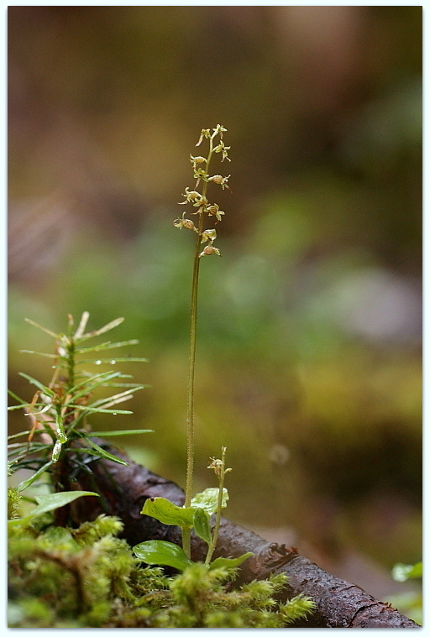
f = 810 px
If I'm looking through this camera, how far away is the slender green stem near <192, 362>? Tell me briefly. 217 millimetres.
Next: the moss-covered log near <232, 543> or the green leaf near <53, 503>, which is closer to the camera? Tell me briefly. The green leaf sits closer.
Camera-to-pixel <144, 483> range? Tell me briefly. Roughly 264 millimetres from the viewpoint.
